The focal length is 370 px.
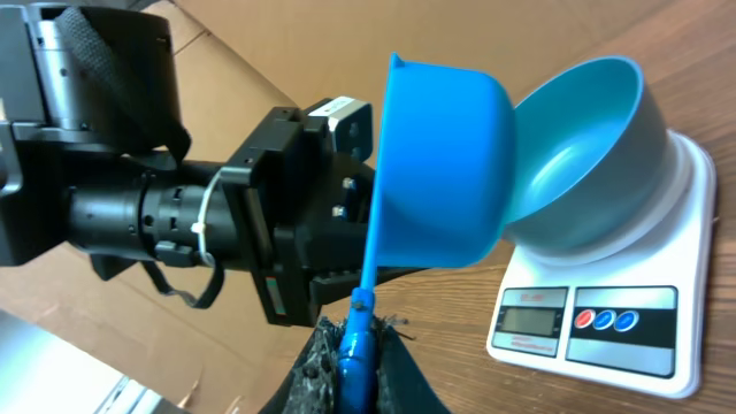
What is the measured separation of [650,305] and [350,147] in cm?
21.2

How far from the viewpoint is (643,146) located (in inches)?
9.23

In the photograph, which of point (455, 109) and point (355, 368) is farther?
point (455, 109)

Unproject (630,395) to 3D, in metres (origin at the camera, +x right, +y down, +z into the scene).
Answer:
(0.166, 0.118, 0.230)

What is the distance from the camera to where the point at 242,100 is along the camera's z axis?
0.954m

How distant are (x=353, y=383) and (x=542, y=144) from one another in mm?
365

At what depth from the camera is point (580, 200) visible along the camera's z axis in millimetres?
238

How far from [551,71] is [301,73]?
22.00 inches

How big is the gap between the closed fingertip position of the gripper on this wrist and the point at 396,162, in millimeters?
53

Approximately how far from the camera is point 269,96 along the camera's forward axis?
3.230 ft

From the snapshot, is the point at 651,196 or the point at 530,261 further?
the point at 530,261

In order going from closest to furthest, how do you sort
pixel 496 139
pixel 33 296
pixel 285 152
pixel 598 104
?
pixel 496 139
pixel 285 152
pixel 598 104
pixel 33 296

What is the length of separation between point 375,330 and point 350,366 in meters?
0.014

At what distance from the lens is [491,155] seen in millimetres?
117

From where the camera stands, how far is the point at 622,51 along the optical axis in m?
0.475

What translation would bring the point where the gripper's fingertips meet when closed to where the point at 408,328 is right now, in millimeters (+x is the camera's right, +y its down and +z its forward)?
(57, 124, 387)

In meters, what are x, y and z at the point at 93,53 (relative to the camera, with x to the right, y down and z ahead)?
(-0.114, -0.064, 0.155)

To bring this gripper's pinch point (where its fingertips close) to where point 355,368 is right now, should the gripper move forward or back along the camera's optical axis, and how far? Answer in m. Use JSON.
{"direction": "back", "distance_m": 0.025}

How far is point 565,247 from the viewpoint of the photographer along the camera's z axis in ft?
0.909

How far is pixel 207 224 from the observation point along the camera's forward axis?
17.1 centimetres

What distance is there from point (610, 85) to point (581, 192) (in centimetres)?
12.6

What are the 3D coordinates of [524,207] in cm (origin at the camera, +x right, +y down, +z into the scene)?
(15.7, 0.2, 36.4)

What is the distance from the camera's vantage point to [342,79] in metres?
0.860

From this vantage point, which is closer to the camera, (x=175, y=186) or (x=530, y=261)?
(x=175, y=186)

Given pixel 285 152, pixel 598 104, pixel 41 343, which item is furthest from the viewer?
pixel 41 343

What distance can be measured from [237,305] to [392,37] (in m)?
0.682

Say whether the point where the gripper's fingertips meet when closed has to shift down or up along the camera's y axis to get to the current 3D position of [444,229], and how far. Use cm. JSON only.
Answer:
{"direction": "up", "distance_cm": 2.7}
